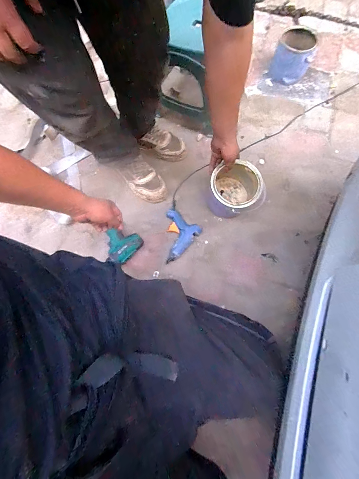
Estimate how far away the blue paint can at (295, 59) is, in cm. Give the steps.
Edges: (305, 27), (281, 84)
True span ≈ 25.7 cm
Span in pixels = √((305 - 281)² + (84 - 27)²) = 62 px
Focal length ≈ 240 px
Distance = focal length · true span / span in pixels = 240 · 25.7 / 62 = 99.5 cm
